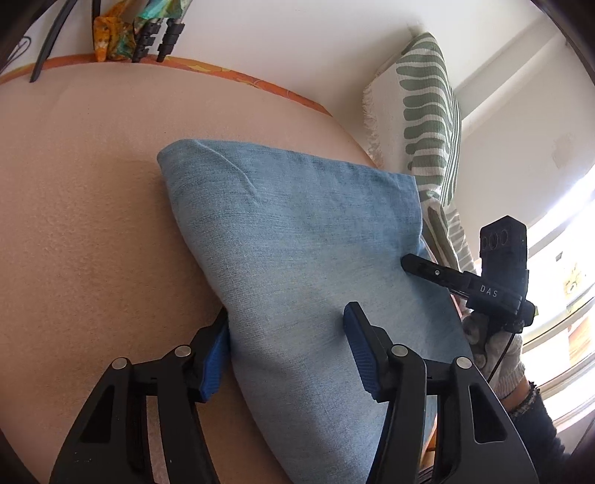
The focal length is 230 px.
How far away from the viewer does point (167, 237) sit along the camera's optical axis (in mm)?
117

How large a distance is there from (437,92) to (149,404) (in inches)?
27.01

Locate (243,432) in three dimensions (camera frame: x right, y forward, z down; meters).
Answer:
(-0.026, 0.084, 0.094)

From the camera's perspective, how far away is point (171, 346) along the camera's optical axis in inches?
3.53

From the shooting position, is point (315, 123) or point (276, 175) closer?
point (276, 175)

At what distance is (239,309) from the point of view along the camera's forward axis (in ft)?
0.304

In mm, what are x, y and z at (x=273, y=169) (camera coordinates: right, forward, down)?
(-13, 138, -48)

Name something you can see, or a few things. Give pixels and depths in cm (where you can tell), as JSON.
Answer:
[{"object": "peach blanket", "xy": [81, 230]}, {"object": "green-striped white pillow", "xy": [423, 119], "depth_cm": 42.0}]

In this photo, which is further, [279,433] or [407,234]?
[407,234]

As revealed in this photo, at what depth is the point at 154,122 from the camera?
0.151 meters

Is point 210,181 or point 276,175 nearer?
point 210,181

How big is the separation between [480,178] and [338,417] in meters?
1.438

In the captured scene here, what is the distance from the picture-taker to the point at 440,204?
1.440 feet

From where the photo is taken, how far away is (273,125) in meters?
0.273

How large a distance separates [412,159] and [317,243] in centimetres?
46.9

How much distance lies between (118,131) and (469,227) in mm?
1493

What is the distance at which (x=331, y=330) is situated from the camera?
0.367 feet

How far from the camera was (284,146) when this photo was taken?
0.257m
